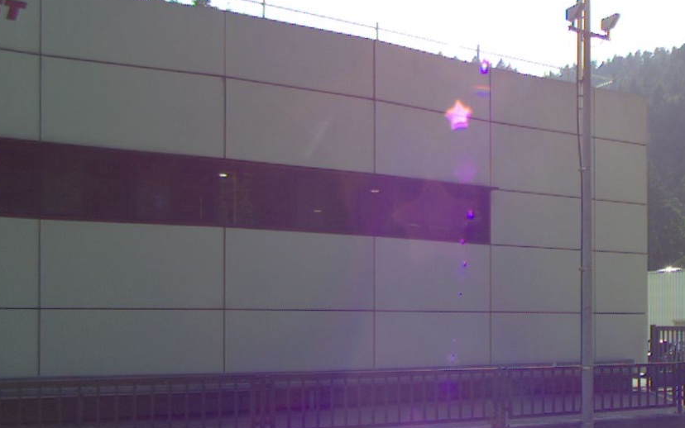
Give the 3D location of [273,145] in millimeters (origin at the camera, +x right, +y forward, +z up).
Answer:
(-1239, 15946, 1221)

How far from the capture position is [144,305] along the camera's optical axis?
14866mm

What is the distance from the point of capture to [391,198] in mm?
17422

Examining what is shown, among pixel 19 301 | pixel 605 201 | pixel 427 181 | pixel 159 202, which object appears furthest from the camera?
pixel 605 201

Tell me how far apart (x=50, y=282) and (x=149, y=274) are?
1.56m

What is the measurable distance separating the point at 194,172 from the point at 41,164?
2.55 m

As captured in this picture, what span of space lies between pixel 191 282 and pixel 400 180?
4940mm

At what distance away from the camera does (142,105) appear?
50.0 feet

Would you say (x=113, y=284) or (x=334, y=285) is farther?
(x=334, y=285)

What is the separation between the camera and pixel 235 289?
606 inches

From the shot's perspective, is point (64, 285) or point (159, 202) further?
point (159, 202)

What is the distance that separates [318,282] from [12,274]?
521 cm

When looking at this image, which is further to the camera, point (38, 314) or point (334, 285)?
point (334, 285)

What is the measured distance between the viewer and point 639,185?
65.4 feet

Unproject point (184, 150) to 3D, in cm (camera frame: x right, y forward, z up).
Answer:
(-276, 1527, 103)

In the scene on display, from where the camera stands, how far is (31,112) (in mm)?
14696

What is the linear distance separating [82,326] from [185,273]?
1.91m

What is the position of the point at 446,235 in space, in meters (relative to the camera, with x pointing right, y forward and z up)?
(2.26, 17.54, -0.44)

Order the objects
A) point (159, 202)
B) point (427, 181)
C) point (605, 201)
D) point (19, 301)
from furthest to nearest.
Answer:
point (605, 201) → point (427, 181) → point (159, 202) → point (19, 301)

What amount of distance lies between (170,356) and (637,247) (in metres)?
11.6

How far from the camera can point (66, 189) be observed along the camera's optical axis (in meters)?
14.9

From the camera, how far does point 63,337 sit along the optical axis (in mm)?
14446

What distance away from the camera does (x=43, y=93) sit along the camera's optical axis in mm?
14870
